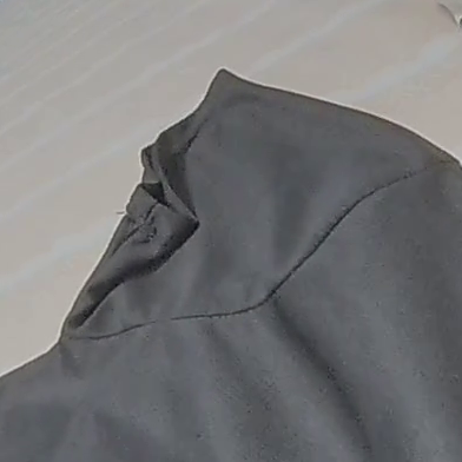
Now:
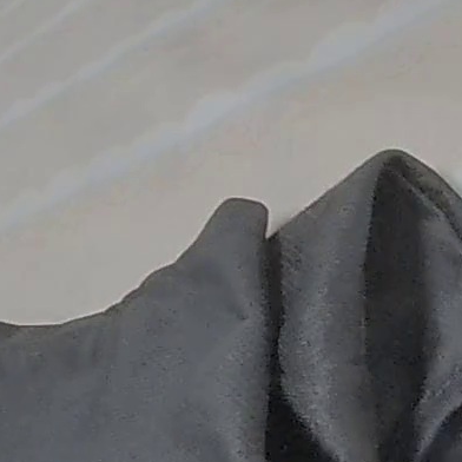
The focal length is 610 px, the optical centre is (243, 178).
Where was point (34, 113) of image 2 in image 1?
[92, 248]
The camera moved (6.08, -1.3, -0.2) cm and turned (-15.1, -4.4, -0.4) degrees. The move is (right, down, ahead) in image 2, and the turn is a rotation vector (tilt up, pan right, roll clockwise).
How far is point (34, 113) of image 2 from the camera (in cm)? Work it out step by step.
In image 1: (92, 248)
Lens distortion: too large to triangulate
Estimated depth ≈ 33.1 cm
